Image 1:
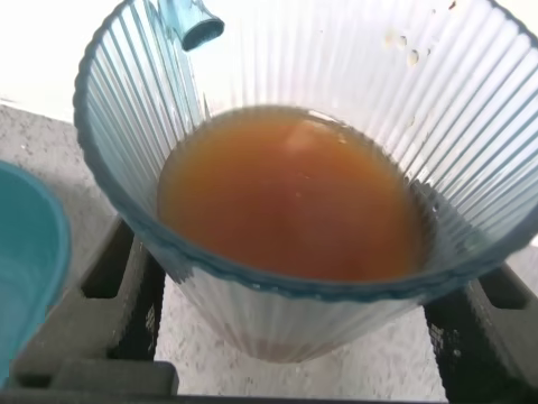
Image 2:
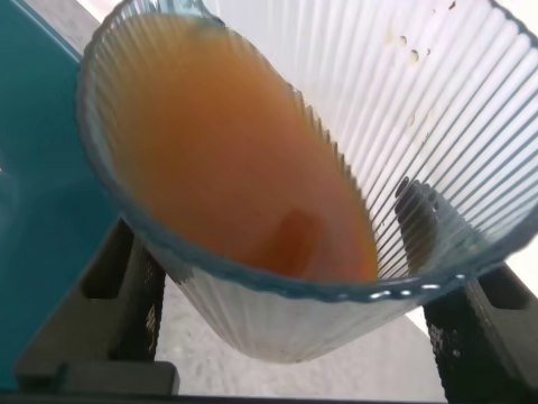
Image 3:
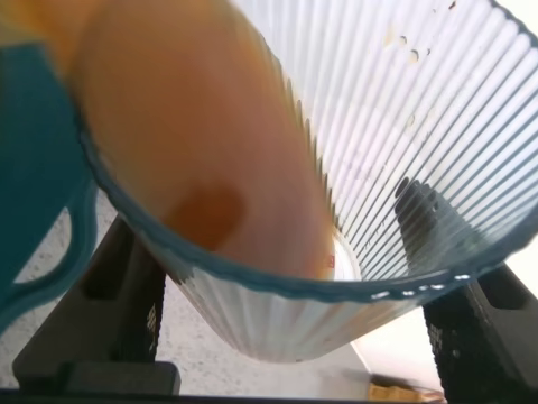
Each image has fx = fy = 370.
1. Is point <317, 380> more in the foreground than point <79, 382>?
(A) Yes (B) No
B
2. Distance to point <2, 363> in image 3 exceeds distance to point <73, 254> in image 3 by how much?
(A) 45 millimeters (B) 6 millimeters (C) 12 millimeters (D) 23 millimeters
A
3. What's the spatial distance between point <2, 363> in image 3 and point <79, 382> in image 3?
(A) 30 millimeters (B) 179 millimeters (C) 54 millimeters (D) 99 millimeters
B
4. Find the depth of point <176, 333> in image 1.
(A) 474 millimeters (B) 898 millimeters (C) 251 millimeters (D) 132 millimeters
C
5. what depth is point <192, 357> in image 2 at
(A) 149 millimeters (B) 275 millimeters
B
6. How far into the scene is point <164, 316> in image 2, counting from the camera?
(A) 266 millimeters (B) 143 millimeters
A
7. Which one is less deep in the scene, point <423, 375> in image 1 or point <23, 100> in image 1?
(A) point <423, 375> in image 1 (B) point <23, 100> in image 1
A
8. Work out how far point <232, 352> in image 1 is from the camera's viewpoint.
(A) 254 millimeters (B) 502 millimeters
A
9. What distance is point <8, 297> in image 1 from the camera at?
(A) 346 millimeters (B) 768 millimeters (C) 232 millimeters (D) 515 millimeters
C
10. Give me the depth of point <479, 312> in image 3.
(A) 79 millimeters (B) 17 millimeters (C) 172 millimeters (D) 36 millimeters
A
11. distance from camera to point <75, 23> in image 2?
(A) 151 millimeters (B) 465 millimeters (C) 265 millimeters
C
